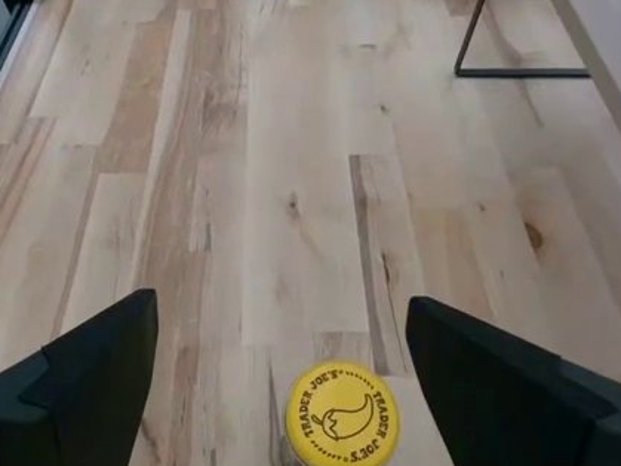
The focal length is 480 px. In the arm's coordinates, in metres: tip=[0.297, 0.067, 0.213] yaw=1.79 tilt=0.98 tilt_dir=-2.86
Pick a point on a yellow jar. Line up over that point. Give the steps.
Yellow jar: at (343, 414)
Going straight down, the gripper lands at: (288, 435)
Gap right in the image: about 0.023 m
Gap up in the image: about 0.007 m
Image right, in the arm's axes = (cos(yaw), sin(yaw)) = (cos(1.79), sin(1.79)) = (-0.217, 0.976)
Image up, in the arm's axes = (-sin(yaw), cos(yaw)) = (-0.976, -0.217)
Move = gap right * image right + gap up * image up = 0.023 * (-0.217, 0.976) + 0.007 * (-0.976, -0.217) = (-0.012, 0.021) m
New position = tip + move = (0.297, 0.067) + (-0.012, 0.021) = (0.285, 0.088) m
Length of the move = sqrt((-0.012)^2 + 0.021^2) = 0.024 m
Lined up before moving (within 0.02 m)? 0.024 >= 0.02, so no
